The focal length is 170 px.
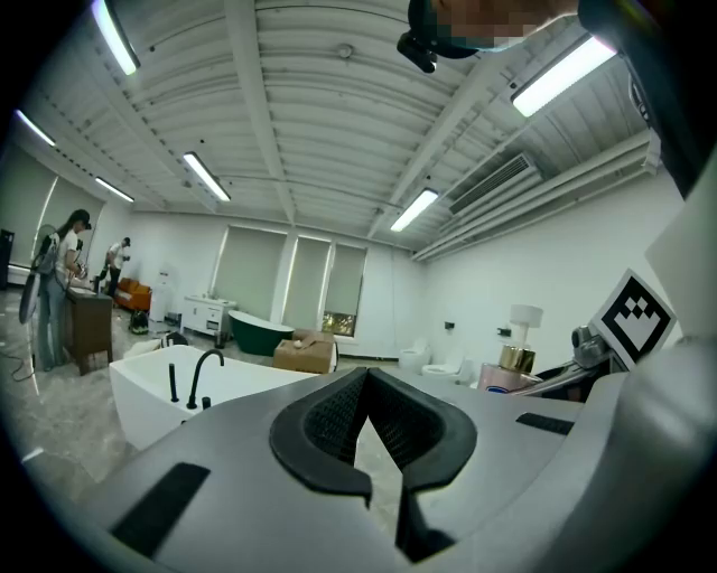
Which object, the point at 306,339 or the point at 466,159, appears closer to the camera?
the point at 466,159

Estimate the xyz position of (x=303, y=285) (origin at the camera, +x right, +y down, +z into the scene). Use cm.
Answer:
(-124.7, 1.7, 347.4)

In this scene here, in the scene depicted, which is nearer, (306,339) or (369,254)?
(306,339)

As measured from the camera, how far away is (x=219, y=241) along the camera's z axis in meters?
3.144

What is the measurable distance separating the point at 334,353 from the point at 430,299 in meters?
2.473

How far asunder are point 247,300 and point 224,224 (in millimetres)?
1931

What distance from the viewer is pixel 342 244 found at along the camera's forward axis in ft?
12.319

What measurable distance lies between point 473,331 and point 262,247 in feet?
14.218

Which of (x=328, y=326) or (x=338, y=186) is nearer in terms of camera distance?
(x=338, y=186)

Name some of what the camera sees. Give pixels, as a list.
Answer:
- bathtub (156,392)

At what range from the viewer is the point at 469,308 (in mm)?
2467

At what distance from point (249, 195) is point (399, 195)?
8.724 ft

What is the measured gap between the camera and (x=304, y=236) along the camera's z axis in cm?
358.0

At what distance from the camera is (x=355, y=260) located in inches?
148.56

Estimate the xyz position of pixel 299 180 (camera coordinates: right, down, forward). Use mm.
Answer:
(-925, -1559, 2204)

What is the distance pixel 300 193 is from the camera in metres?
2.499

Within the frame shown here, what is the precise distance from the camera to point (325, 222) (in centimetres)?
334.5

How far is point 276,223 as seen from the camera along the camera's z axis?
3454mm
